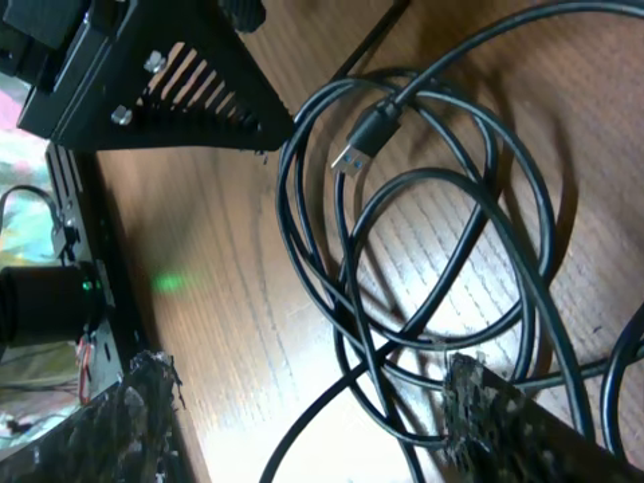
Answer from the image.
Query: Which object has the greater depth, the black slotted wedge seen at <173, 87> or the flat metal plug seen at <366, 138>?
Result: flat metal plug
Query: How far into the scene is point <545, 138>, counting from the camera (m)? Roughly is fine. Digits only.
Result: 0.17
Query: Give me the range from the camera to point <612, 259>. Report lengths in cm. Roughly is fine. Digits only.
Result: 15
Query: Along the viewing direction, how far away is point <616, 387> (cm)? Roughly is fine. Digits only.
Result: 14
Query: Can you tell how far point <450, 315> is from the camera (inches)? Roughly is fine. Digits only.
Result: 7
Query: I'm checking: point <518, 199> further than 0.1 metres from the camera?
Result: Yes.
